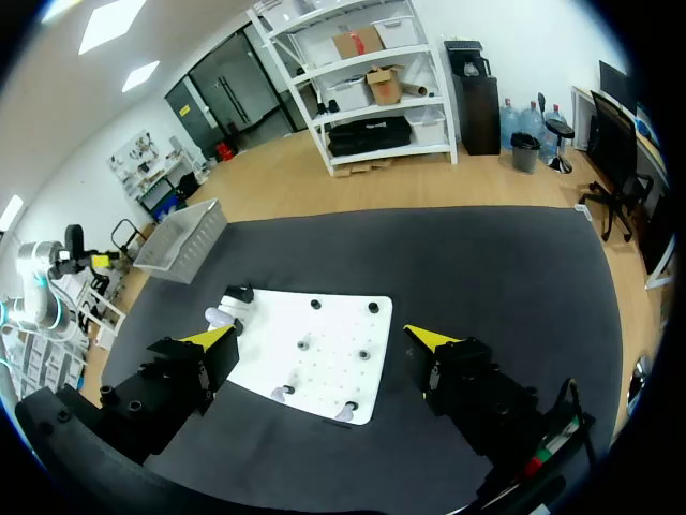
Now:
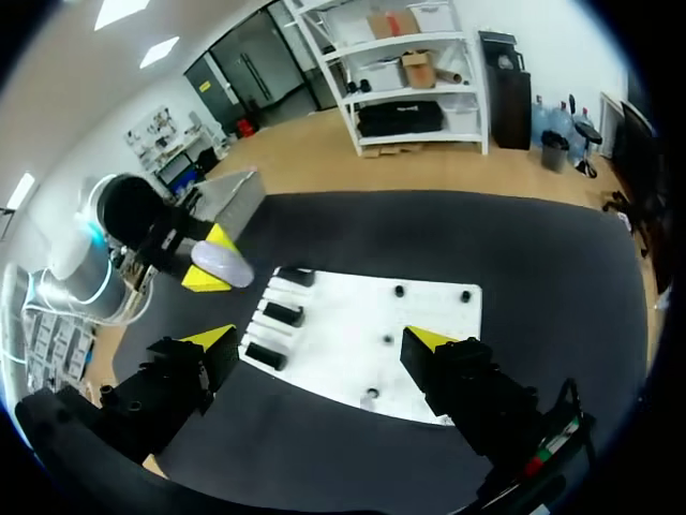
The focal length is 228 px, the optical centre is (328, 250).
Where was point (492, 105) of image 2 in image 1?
[460, 114]
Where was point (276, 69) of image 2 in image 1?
[252, 91]
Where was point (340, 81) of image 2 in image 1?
[311, 101]
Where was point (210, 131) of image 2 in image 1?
[190, 155]
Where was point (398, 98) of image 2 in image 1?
[366, 115]
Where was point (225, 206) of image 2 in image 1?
[189, 236]
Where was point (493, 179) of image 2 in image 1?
[463, 188]
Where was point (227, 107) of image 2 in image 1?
[206, 131]
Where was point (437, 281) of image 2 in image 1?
[354, 296]
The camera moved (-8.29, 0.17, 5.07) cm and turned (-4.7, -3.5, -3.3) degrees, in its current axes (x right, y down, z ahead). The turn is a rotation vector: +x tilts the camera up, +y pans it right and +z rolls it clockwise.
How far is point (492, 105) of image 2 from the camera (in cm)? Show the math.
Match in image 1: (460, 114)
Lens distortion: too large to triangulate
Depth by eye ≈ 124.8 cm
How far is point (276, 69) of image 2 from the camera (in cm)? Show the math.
Match in image 1: (252, 91)
Lens distortion: too large to triangulate
Depth by eye ≈ 281.3 cm
